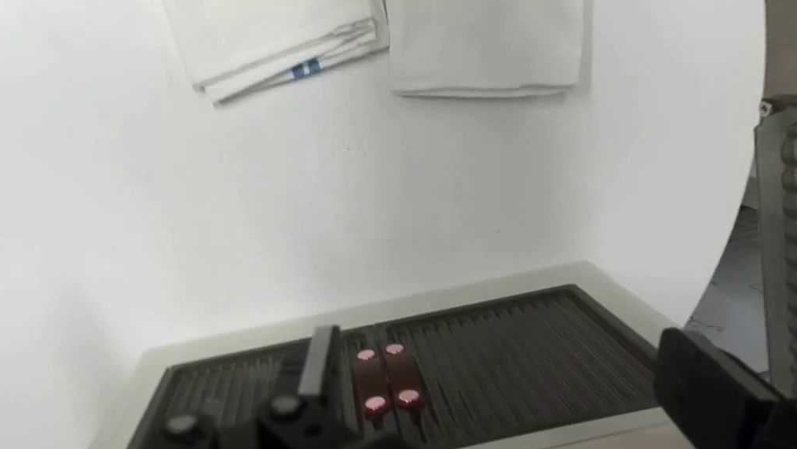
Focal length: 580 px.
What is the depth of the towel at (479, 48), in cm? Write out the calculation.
Physical size ≈ 16.3 cm
Edge pixels: (390, 48), (582, 48)
Apparent size = 582 − 390 = 192 px
Depth = focal length × physical size ÷ apparent size = 580 × 16.3 ÷ 192 = 49.2 cm
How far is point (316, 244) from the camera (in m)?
0.552
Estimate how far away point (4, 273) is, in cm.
53.3
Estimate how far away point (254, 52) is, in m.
0.488
